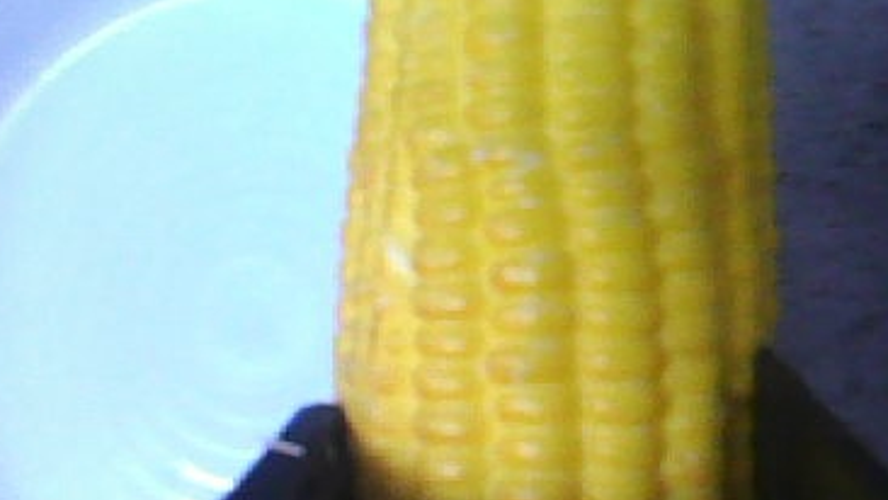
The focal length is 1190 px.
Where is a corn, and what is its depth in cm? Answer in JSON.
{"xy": [556, 311], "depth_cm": 10.2}
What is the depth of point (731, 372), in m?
0.109
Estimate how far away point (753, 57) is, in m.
0.117
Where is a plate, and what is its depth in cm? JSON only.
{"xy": [83, 285], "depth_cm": 27.5}
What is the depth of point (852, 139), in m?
0.252
